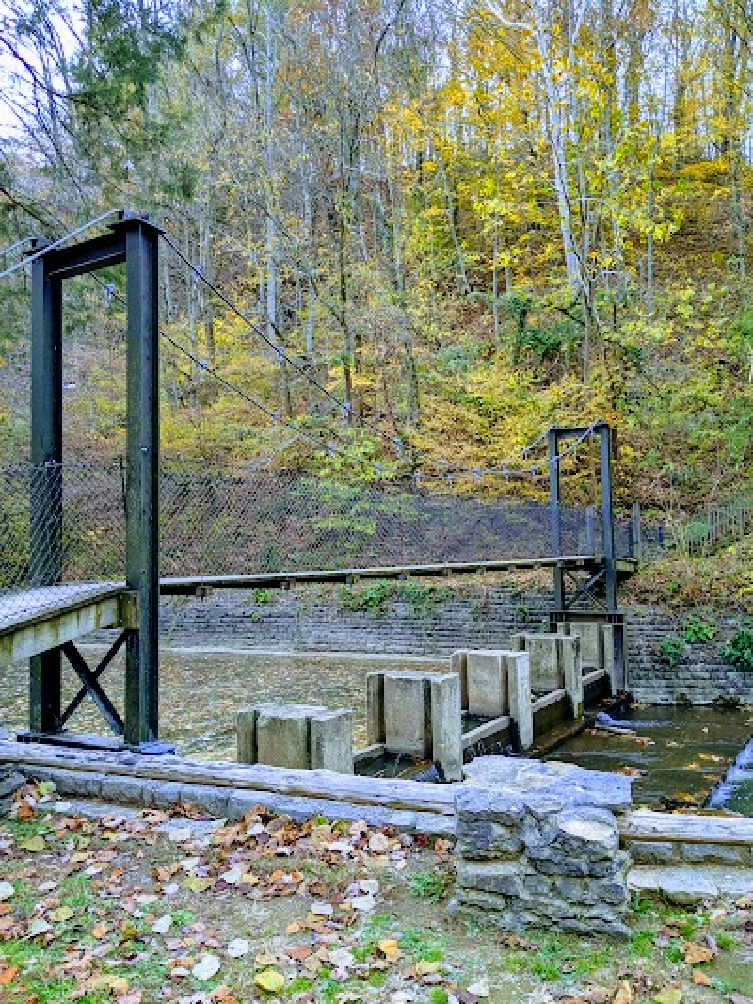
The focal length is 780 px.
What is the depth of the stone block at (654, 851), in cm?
264.6
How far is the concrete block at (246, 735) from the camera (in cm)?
504.7
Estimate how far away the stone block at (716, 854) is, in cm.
262.1
